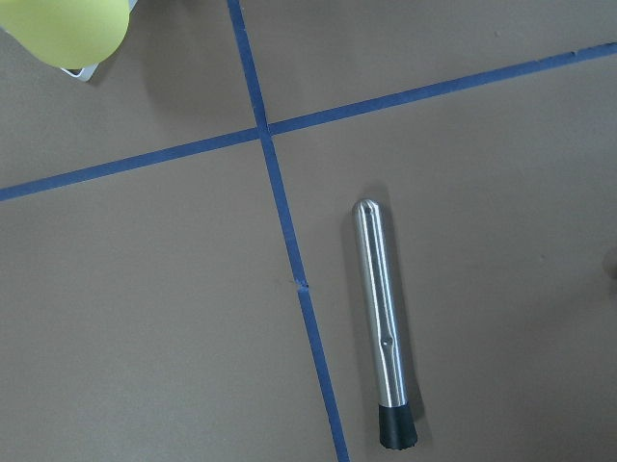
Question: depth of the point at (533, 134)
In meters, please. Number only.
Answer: 0.377

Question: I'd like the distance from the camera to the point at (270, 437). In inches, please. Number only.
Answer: 15.7

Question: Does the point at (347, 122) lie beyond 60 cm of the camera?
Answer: no

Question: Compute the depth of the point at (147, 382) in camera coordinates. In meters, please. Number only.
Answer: 0.394

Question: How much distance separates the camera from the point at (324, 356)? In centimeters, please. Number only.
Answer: 39.2

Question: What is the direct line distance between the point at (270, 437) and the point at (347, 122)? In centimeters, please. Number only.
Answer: 28.4

